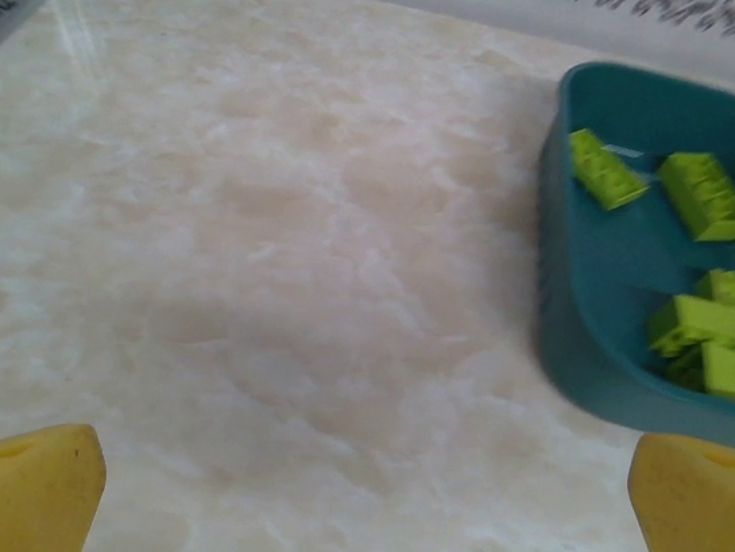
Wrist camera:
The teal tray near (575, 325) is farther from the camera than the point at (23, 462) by 16.7cm.
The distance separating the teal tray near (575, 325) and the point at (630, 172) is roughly 20.6cm.
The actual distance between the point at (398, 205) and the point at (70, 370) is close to 20.6cm.
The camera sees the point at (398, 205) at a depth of 34.2cm.
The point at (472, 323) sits 30.0cm from the camera.
